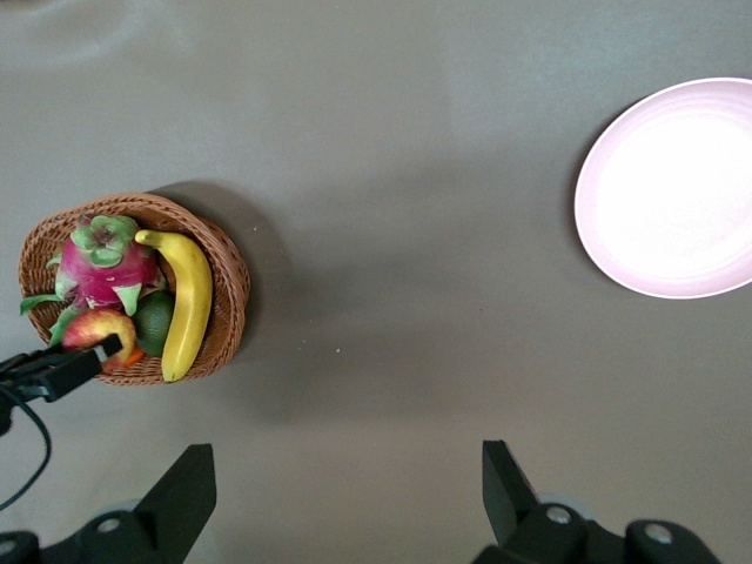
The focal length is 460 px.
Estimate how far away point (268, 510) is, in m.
0.719
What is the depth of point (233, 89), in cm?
51.0
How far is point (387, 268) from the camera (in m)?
0.531
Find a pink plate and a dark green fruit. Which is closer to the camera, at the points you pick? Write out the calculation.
Pink plate: at (675, 189), depth ≈ 42.1 cm
Dark green fruit: at (149, 319), depth ≈ 55.9 cm
Compare the depths: 42.1 < 55.9
Closer: pink plate
